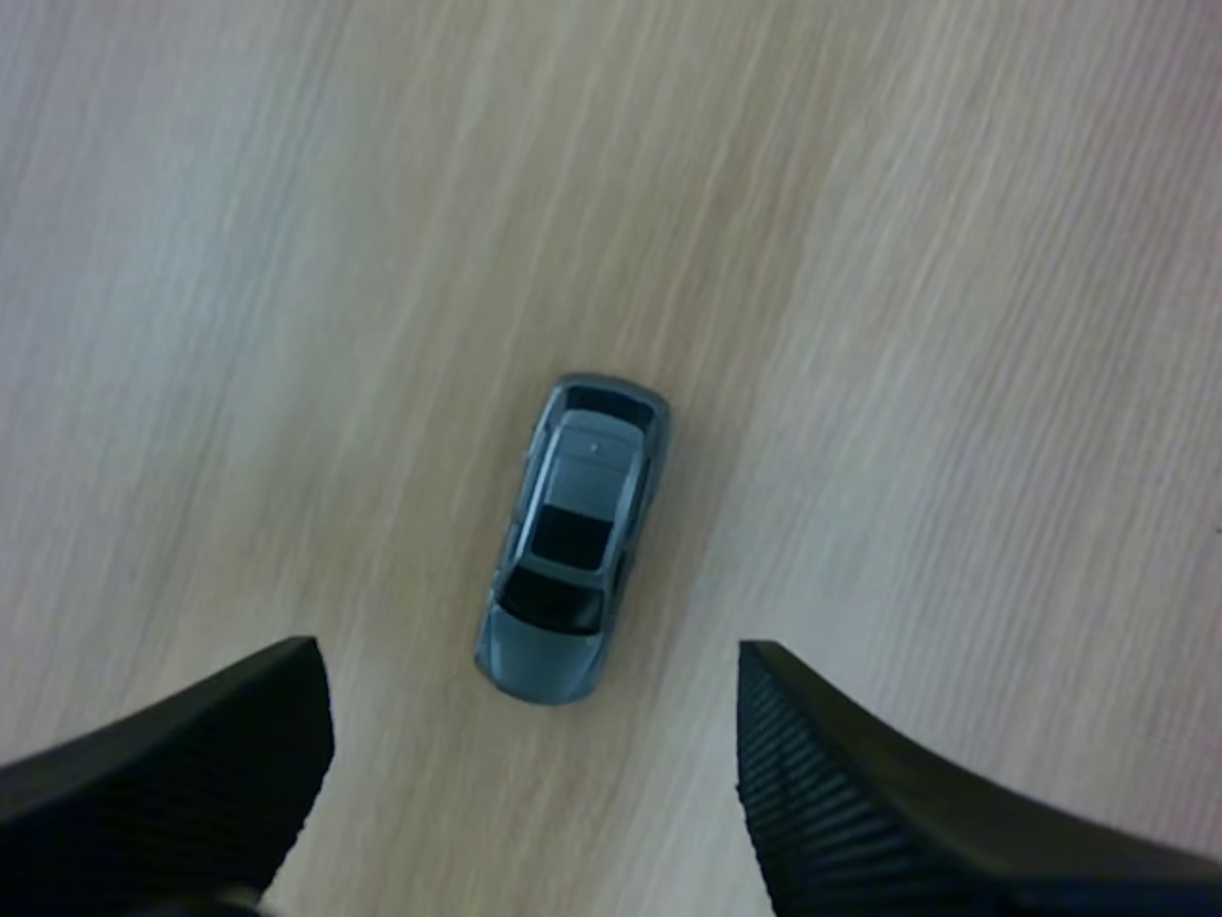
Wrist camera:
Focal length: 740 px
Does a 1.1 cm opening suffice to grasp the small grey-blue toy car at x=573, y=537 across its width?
Nope

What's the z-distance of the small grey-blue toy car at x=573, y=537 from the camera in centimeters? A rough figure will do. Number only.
14

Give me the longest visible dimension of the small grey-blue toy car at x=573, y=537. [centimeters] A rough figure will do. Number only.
7

